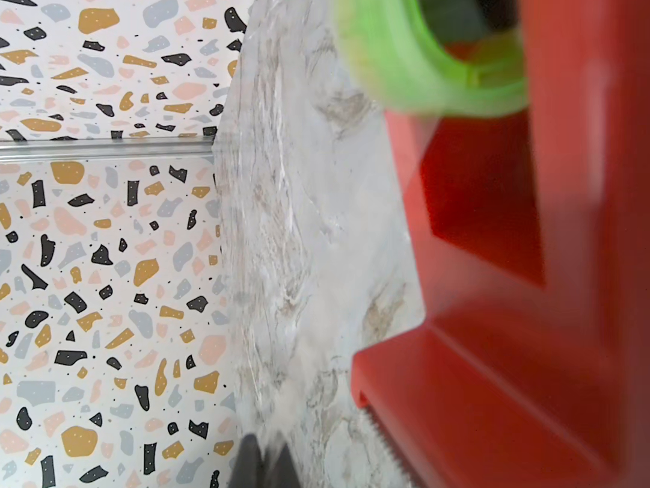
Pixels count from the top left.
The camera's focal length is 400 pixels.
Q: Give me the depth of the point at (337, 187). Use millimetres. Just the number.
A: 267
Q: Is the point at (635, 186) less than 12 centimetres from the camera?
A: yes
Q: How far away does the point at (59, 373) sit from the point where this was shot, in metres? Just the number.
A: 0.729
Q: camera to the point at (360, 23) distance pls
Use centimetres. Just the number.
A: 6.6
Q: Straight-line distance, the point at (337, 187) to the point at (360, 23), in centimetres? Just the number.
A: 20.0
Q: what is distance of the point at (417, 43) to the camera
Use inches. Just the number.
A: 2.4
